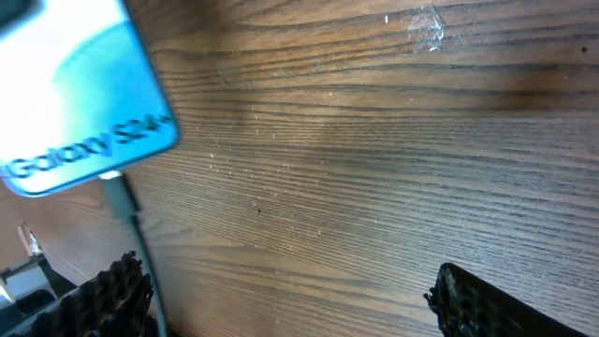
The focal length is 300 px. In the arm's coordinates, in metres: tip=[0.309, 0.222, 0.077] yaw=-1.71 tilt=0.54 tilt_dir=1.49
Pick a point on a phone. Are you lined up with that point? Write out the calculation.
Phone: pixel (88, 121)
Spot straight below the gripper: (380, 171)
Gap right in the picture ≈ -0.104 m
Gap up in the picture ≈ 0.034 m
Picture right, in the arm's axes = (cos(yaw), sin(yaw)) = (cos(-1.71), sin(-1.71)) = (-0.139, -0.990)
Picture up, in the arm's axes = (-sin(yaw), cos(yaw)) = (0.990, -0.139)
Move = gap right * picture right + gap up * picture up = -0.104 * (-0.139, -0.990) + 0.034 * (0.990, -0.139) = (0.048, 0.098) m
Target = tip + move = (0.309, 0.222) + (0.048, 0.098) = (0.357, 0.320) m
Distance to move = sqrt(0.048^2 + 0.098^2) = 0.109 m
Lined up (within 0.02 m)? 0.109 >= 0.02, so no
